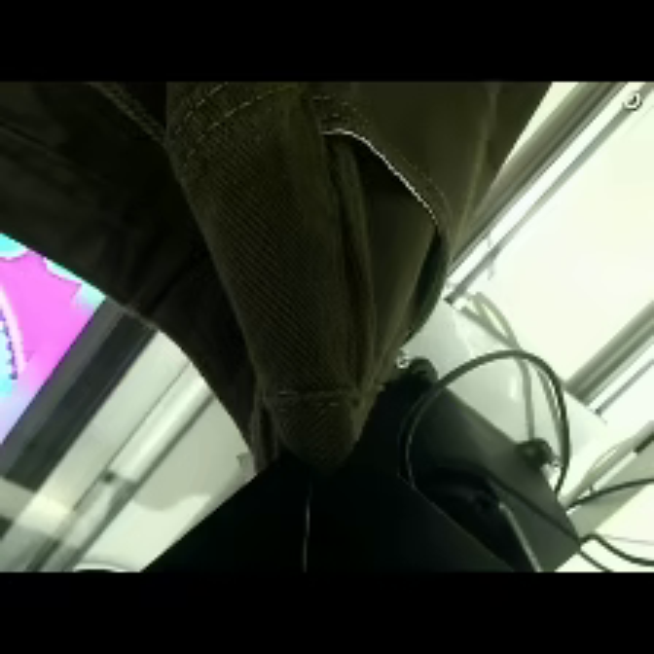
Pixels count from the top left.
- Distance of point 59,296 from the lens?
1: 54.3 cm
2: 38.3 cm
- 2: 38.3 cm
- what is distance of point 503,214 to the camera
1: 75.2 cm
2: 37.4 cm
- 2: 37.4 cm
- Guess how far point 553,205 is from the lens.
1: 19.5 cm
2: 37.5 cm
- 2: 37.5 cm
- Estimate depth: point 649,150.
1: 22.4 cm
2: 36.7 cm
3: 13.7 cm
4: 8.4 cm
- 2: 36.7 cm
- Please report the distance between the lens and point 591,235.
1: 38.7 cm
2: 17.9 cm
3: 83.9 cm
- 1: 38.7 cm
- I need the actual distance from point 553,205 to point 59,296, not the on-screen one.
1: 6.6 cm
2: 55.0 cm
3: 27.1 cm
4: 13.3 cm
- 3: 27.1 cm
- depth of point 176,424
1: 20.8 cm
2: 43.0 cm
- 2: 43.0 cm
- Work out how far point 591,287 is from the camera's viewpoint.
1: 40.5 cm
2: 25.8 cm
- 1: 40.5 cm
